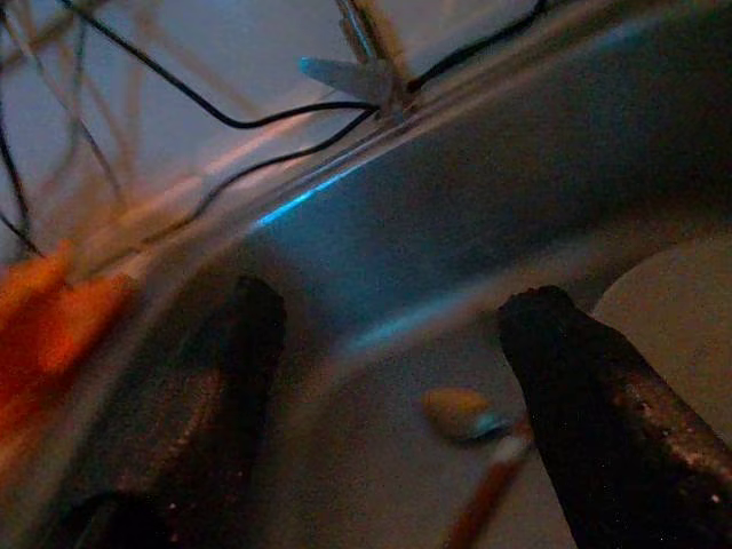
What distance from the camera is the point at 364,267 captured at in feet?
1.352

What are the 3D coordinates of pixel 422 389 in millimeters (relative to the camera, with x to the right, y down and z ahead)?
(49, 103, 386)

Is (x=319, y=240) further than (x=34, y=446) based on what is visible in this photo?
Yes

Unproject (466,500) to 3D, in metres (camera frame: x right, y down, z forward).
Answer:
(0.069, 0.157, 0.306)

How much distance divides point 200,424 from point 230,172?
1.437ft

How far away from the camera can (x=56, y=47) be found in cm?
38.9

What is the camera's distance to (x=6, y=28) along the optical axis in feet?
1.237

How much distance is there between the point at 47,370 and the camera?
12.27 inches

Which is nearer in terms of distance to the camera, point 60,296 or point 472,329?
point 60,296

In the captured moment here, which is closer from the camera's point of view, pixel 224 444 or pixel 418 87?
pixel 224 444

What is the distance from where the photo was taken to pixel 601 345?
0.071 metres

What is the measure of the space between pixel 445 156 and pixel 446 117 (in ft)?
0.100

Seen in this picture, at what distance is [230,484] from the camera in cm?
6.5

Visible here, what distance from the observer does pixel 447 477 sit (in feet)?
1.064

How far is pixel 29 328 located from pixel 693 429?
366mm

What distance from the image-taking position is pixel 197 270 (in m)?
0.382

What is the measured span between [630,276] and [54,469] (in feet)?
1.309

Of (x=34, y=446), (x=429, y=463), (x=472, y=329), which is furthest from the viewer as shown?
(x=472, y=329)

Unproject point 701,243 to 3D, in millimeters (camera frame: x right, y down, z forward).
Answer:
(257, -19, 343)

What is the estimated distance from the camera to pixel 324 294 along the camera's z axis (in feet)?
1.377

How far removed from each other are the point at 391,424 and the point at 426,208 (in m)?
0.184

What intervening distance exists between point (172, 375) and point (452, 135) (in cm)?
34.1

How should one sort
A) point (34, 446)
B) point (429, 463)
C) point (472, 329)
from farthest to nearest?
point (472, 329), point (429, 463), point (34, 446)
